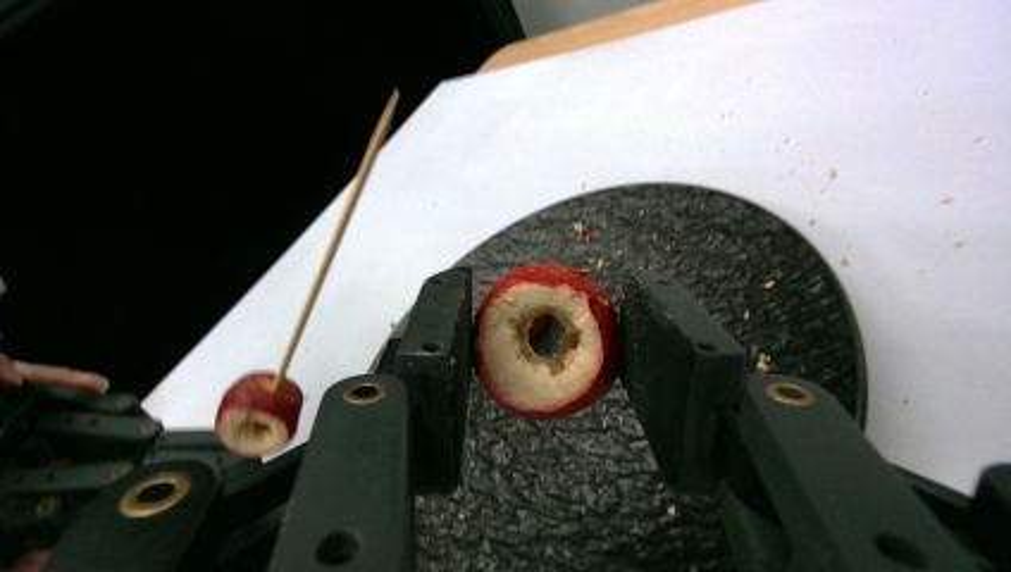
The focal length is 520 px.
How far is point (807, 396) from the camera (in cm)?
7.1
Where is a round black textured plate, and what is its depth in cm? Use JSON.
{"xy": [563, 506], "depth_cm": 17.3}
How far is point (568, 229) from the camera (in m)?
0.258
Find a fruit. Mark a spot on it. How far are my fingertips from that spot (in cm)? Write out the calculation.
Where the fingertips would meet: pixel (544, 325), depth ≈ 11.2 cm
Fruit: pixel (551, 363), depth ≈ 10.4 cm
Forward = object depth - fingertip depth = 10.4 - 11.2 = -0.8 cm
Right of the fingertips ≈ 0.1 cm
Down from the fingertips ≈ 0.7 cm
Distance = sqrt(forward^2 + right^2 + down^2) = sqrt((-0.8)^2 + 0.1^2 + 0.7^2) = 1.1 cm
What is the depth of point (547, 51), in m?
0.510
